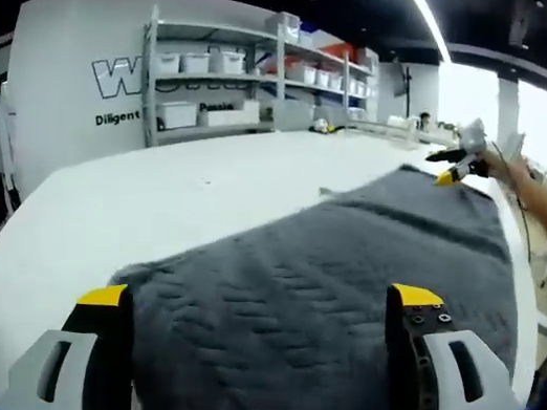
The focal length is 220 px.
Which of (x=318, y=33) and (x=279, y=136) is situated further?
(x=318, y=33)

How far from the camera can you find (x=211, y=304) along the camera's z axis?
0.157 m

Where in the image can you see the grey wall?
(65,77)

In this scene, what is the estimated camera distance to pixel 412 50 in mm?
3813

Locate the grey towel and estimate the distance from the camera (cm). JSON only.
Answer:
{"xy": [337, 288], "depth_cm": 18.0}

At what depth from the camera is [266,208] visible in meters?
0.332

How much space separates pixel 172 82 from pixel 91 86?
985mm

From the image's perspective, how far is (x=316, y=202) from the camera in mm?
350

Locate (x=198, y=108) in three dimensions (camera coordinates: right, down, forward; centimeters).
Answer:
(-92.5, -119.7, 247.2)

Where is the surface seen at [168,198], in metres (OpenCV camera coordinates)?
(-0.181, -0.009, 0.352)

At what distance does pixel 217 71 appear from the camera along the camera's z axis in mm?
1961

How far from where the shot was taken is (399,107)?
448.8 centimetres

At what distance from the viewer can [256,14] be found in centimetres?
242.0

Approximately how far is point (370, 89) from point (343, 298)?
4.975 meters

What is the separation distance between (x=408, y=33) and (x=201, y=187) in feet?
17.399

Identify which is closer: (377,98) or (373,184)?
(373,184)

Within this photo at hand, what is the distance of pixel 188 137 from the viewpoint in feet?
7.941

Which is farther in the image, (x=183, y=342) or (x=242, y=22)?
(x=242, y=22)

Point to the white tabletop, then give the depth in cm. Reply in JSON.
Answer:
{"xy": [159, 188], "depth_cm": 39.8}

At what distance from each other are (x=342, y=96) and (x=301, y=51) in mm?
1655

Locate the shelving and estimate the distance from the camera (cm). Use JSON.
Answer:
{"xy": [233, 77], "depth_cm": 198.0}
